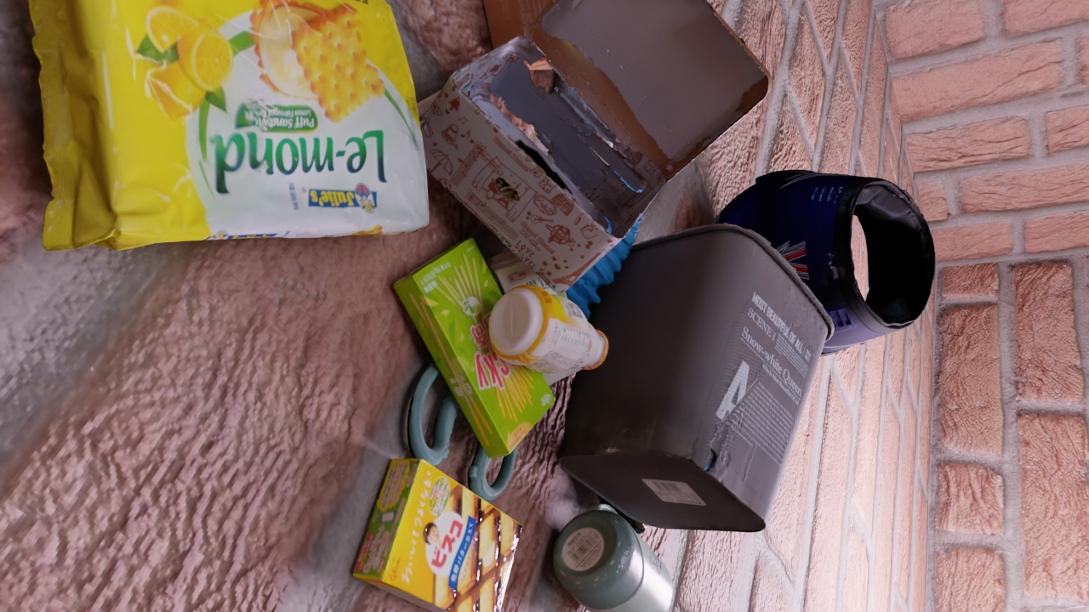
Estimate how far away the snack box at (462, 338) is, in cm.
61.6
